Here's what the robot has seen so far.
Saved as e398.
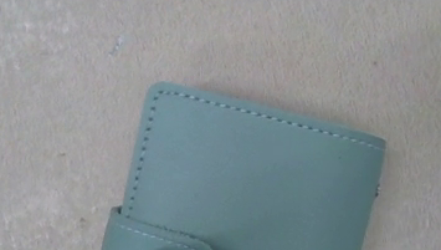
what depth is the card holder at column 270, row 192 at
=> 0.152 m
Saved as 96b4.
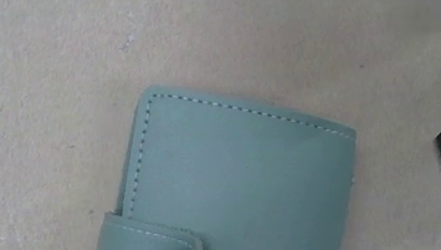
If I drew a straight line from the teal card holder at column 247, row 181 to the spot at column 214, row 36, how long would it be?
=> 0.062 m
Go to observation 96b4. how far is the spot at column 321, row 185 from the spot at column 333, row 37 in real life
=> 0.064 m
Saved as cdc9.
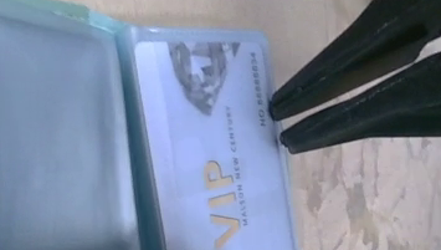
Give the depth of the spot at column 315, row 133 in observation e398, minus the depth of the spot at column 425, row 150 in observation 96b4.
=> -0.049 m
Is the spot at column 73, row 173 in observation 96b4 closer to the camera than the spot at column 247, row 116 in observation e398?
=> no
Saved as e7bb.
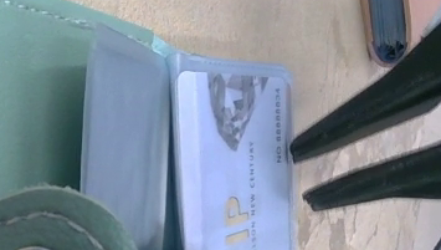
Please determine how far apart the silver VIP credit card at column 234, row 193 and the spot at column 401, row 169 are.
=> 0.049 m
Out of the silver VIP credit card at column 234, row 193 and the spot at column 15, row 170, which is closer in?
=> the spot at column 15, row 170
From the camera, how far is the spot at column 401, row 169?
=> 0.155 m
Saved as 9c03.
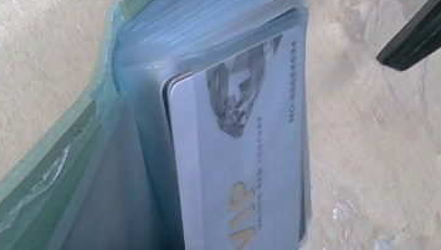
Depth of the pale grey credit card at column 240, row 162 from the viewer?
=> 0.145 m
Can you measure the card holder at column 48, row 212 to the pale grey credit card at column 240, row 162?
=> 0.057 m
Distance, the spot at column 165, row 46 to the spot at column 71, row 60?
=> 0.079 m
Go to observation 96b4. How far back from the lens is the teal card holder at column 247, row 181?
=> 0.162 m
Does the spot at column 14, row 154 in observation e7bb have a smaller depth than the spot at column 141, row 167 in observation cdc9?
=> yes
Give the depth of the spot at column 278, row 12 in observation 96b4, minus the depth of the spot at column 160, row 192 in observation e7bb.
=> 0.071 m
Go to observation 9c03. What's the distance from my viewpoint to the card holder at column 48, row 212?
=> 0.104 m
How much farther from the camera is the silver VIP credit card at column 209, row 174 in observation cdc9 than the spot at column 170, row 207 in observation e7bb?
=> 0.023 m
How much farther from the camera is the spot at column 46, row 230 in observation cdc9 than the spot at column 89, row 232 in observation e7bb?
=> 0.043 m
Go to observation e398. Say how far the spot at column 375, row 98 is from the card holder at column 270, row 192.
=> 0.054 m
